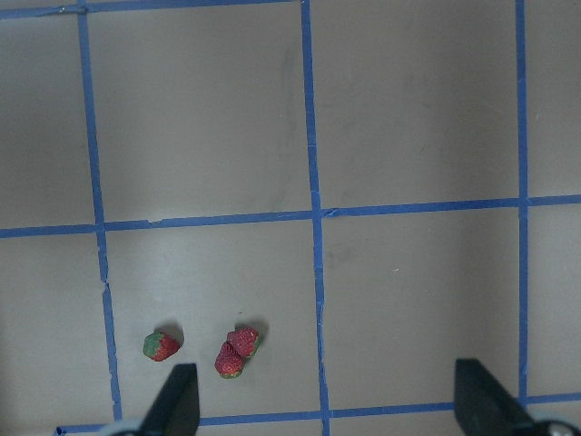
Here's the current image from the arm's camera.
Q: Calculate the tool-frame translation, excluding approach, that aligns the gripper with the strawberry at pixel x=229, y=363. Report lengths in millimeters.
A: Go 84 millimetres to the left and 132 millimetres down.
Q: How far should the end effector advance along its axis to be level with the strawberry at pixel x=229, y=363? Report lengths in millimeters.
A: The strawberry at pixel x=229, y=363 is 290 millimetres ahead.
